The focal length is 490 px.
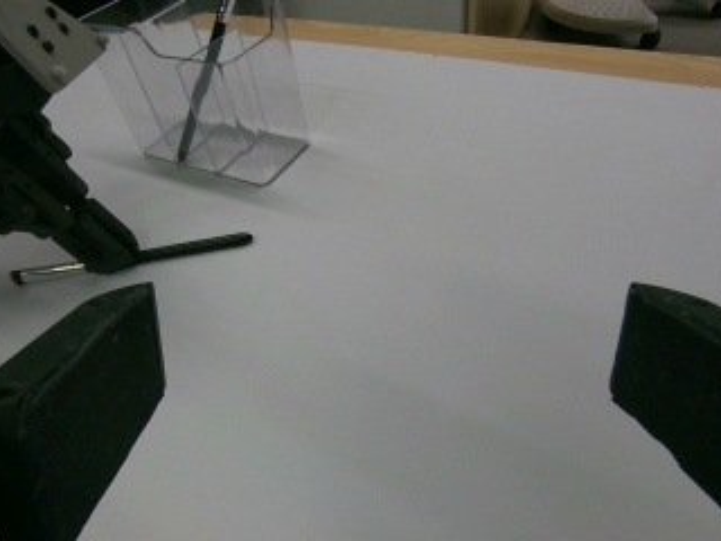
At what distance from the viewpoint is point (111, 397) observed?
0.071m

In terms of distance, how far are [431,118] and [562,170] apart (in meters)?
0.105

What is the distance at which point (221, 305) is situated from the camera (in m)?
0.258

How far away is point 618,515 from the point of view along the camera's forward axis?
0.171 m

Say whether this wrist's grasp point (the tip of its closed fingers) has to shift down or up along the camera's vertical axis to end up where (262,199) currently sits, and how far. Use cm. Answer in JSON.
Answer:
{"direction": "up", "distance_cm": 5.3}

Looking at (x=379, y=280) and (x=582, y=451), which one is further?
(x=379, y=280)

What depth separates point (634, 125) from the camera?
0.328 m

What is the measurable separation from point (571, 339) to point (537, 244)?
6.1 cm

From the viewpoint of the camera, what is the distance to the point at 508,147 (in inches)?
12.84

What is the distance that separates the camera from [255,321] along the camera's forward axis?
0.815ft

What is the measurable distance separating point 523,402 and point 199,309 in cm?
16.5

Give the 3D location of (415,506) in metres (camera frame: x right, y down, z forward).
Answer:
(0.020, 0.086, 0.179)

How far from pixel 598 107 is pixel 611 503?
27.3 cm

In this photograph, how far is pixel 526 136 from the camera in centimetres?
33.3

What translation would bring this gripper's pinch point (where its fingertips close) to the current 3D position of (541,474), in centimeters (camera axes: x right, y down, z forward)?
(6.2, 6.9, 7.0)

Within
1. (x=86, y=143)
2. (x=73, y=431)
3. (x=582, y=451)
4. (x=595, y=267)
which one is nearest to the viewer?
(x=73, y=431)

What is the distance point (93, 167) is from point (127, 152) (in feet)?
0.093

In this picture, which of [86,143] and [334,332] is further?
[86,143]

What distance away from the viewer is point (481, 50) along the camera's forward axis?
18.57 inches

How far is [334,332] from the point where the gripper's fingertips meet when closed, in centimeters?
12.9

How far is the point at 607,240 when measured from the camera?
0.853ft

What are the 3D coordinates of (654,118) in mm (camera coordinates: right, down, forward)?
(195, -101, 331)

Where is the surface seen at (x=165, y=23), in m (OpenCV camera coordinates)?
(-0.132, -0.167, 0.324)

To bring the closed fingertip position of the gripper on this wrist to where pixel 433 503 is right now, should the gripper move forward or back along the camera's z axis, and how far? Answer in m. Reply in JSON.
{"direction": "forward", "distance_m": 0.067}

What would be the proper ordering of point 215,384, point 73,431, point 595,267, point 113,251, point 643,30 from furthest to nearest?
point 643,30
point 113,251
point 595,267
point 215,384
point 73,431

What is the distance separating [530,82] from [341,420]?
305 millimetres

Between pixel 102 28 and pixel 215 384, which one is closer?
pixel 215 384
